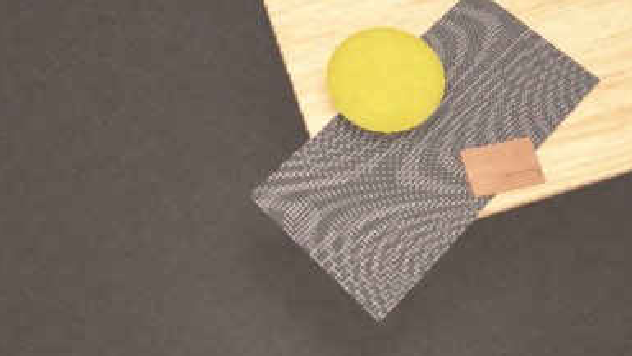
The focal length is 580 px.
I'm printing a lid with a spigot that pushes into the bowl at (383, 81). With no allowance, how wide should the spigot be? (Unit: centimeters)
22.2 centimeters
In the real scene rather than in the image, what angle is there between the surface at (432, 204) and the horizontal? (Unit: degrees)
0 deg
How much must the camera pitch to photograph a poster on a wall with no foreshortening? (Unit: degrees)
70 deg
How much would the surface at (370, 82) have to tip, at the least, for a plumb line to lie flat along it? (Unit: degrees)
89 deg
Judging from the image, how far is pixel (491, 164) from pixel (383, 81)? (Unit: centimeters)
26.5 centimeters
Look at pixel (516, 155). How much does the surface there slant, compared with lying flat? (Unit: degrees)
0 deg
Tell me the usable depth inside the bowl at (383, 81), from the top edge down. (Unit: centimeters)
5.4 centimeters
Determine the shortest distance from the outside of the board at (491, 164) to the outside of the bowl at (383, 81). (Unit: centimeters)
9.1 centimeters
